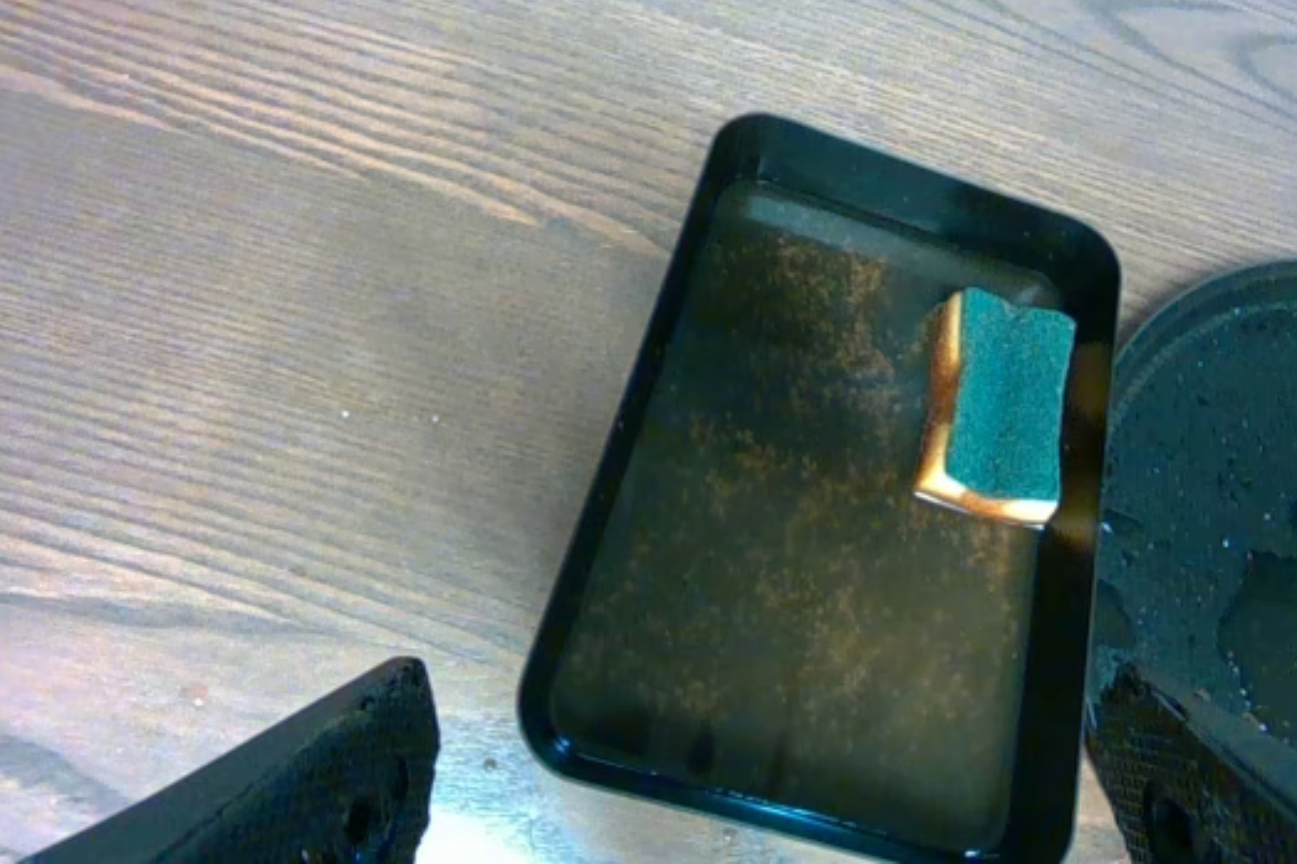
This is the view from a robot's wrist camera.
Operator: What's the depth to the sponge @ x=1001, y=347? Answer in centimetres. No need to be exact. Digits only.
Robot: 34
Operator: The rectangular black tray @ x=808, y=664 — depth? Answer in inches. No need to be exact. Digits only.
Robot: 12
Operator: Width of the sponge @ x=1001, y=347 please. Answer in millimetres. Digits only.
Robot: 51
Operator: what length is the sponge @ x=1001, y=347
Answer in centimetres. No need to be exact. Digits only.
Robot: 9
